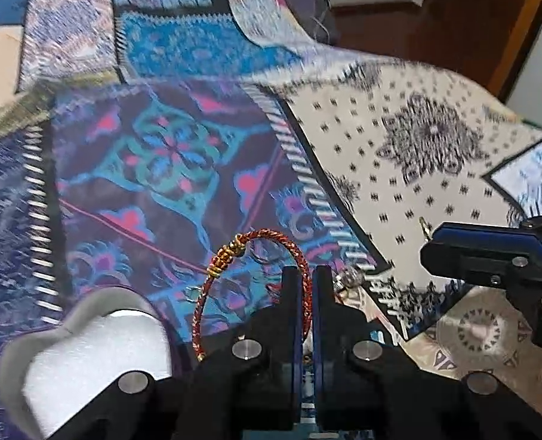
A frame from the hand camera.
which one closer to camera, the spot at pixel (24,354) or the spot at pixel (61,133)?
The spot at pixel (24,354).
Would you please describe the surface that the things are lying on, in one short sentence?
They are lying on a patterned fabric with blue, purple and cream areas.
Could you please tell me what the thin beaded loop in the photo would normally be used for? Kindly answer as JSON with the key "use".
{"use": "worn as jewellery"}
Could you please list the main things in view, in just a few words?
beaded loop, patterned fabric, black gripper parts, round white object
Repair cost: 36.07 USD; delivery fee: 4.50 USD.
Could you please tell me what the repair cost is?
The repair cost is 36.07 USD.
